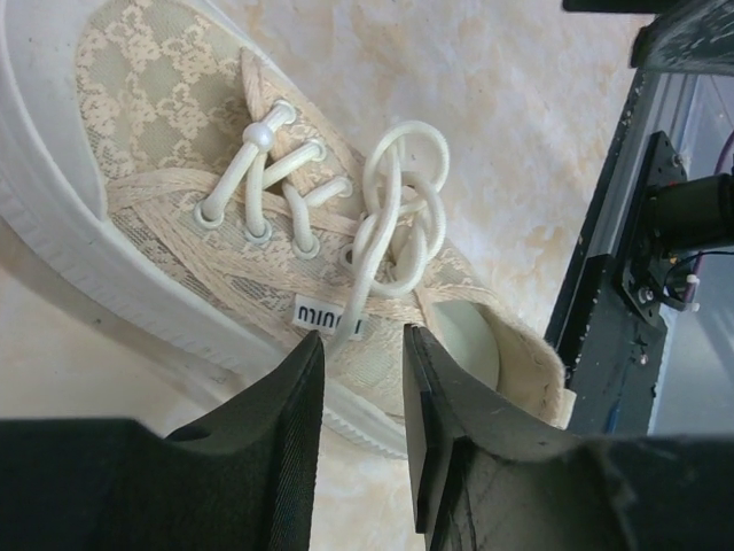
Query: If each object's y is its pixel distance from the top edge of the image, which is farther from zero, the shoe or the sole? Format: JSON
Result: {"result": "the sole"}
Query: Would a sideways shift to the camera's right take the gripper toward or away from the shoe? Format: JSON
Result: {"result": "away from"}
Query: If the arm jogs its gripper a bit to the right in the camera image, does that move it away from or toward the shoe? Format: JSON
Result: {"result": "away from"}
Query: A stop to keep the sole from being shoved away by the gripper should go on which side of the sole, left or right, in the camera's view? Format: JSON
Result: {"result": "left"}
